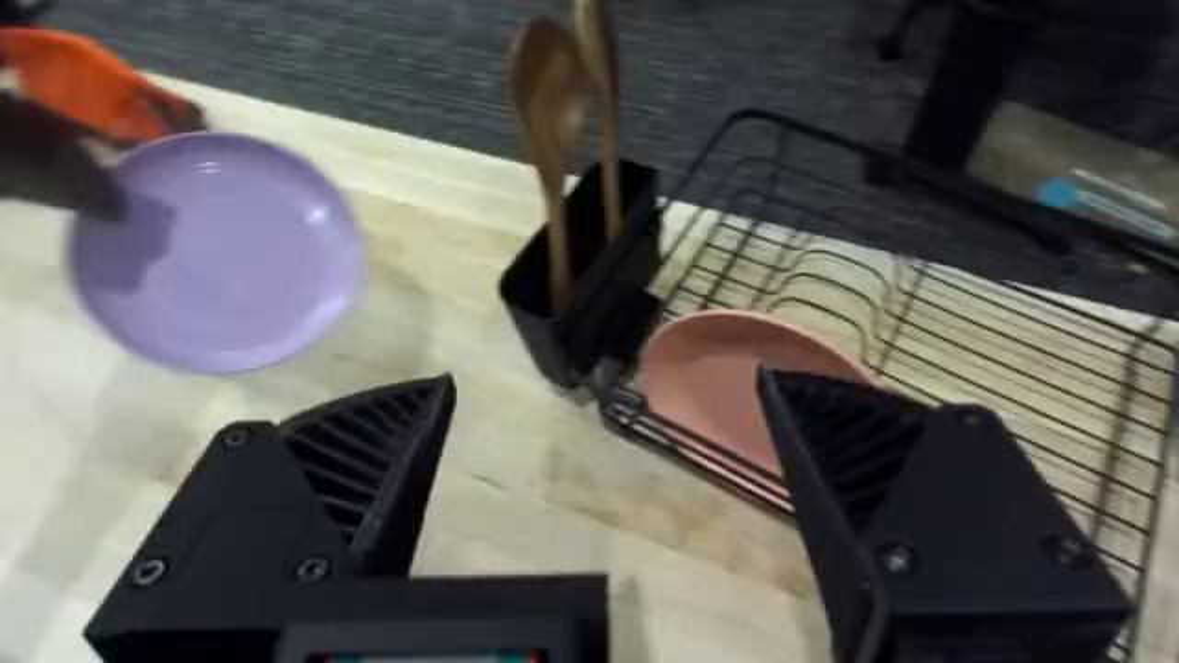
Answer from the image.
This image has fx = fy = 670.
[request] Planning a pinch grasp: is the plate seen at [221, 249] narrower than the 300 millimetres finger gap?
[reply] Yes.
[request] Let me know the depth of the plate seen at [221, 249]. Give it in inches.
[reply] 18 inches.
